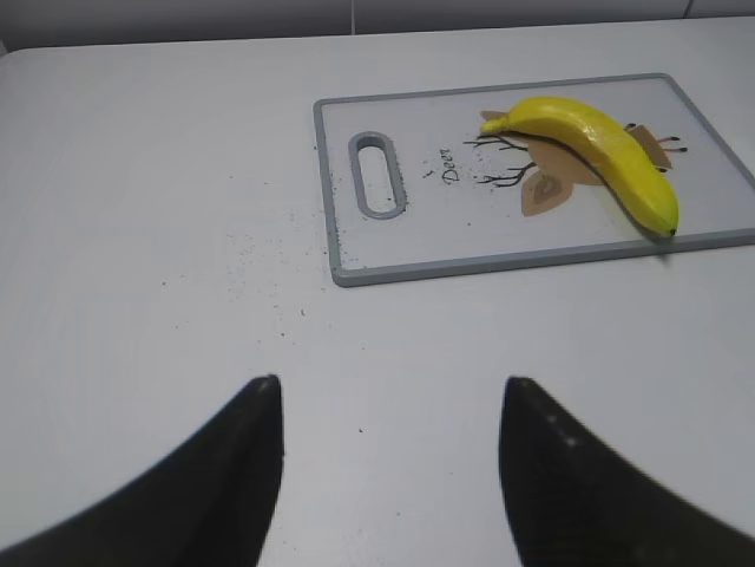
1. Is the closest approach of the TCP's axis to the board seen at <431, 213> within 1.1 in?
no
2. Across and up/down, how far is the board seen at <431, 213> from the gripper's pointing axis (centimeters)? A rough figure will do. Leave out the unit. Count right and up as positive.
[4, -5]
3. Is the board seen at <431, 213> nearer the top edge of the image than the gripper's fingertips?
yes
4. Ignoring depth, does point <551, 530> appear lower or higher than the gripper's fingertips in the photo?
lower
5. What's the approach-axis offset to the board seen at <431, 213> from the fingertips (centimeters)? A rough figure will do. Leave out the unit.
35
